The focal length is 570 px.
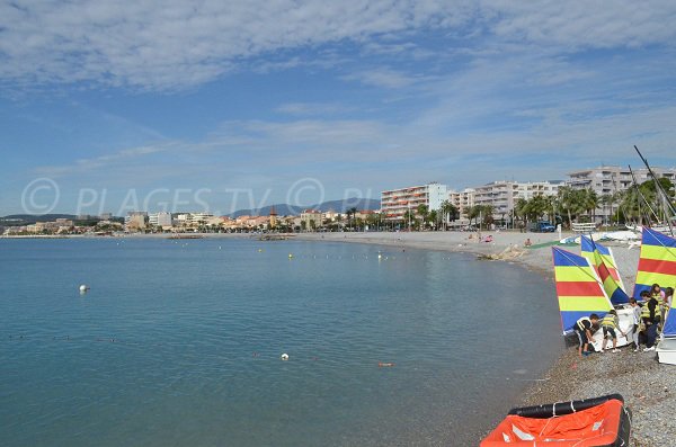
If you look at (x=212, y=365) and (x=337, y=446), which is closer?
(x=337, y=446)

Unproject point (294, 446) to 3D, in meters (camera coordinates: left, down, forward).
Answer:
(0.86, 4.43, 11.29)

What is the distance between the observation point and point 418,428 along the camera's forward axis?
11.9m

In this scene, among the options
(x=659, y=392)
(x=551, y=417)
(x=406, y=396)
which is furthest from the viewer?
(x=406, y=396)

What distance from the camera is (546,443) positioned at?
27.2 ft

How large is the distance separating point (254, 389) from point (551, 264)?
39872 millimetres

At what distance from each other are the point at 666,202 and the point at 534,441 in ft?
55.7

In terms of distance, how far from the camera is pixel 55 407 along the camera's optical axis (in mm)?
14266

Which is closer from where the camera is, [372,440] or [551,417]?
[551,417]

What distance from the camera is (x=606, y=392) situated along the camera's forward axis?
39.3 feet

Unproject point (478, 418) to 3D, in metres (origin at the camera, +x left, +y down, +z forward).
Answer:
(-3.03, 4.21, 12.28)

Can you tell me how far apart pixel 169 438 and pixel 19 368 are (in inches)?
360

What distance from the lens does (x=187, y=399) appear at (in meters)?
14.5

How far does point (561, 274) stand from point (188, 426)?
12.1 meters

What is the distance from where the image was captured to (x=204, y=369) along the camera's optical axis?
1723 centimetres

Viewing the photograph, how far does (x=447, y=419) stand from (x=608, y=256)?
12.4 m

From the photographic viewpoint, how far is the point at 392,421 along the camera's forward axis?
12.4 metres

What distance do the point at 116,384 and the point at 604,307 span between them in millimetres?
14789

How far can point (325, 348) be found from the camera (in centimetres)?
1969

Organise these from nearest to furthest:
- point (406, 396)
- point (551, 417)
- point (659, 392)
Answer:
point (551, 417) → point (659, 392) → point (406, 396)

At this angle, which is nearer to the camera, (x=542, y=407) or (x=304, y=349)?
(x=542, y=407)

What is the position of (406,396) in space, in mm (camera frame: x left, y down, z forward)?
(-1679, 4273, 14000)

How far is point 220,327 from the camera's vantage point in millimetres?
24703
